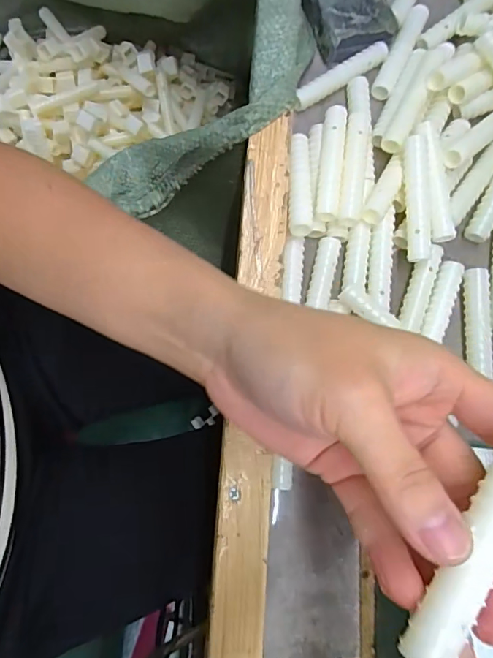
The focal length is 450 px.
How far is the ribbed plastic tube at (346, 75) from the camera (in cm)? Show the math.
Endpoints: (296, 103), (388, 47)
True size: about 7.7 cm
Size in pixels = sqrt((388 - 296)^2 + (103 - 47)^2) = 108 px
Distance = focal length * true size / size in pixels = 450 * 7.7 / 108 = 32.1 cm
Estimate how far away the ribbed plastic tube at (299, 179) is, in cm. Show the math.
Endpoints: (301, 133), (300, 237)
True size: about 6.8 cm
Size in pixels = sqrt((301 - 300)^2 + (237 - 133)^2) = 104 px
Distance = focal length * true size / size in pixels = 450 * 6.8 / 104 = 29.4 cm
